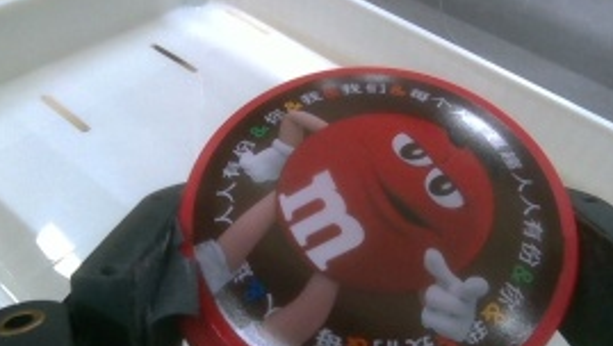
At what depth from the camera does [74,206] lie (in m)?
0.20

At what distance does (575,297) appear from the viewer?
8.4 centimetres

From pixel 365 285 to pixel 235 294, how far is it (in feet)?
0.07

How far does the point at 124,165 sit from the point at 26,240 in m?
0.05

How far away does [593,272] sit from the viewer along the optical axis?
79mm

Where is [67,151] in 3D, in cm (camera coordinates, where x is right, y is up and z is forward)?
(-10.3, 0.9, 21.5)

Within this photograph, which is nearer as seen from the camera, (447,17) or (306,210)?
(306,210)

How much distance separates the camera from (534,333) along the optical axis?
7.1 cm

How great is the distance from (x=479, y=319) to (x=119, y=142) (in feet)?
0.62

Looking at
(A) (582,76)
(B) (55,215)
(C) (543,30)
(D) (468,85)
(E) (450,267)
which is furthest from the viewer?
(C) (543,30)

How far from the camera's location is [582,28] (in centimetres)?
171.6

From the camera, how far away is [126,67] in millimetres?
254

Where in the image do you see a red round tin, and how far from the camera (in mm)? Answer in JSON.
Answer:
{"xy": [372, 235], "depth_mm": 80}

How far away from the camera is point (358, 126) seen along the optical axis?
0.301 ft

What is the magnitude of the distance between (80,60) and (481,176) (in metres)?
0.23

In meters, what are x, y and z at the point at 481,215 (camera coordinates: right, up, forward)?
(0.029, -0.007, 0.082)

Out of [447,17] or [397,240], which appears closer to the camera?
[397,240]

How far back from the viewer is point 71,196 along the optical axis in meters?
0.20
